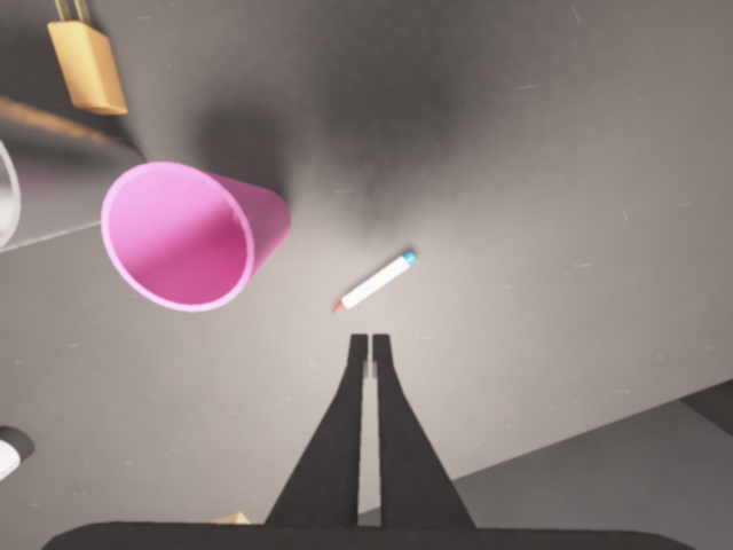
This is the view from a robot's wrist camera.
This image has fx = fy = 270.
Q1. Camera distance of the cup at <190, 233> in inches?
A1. 7

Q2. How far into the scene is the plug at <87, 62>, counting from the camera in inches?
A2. 7

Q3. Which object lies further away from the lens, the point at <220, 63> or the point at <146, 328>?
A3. point at <146, 328>

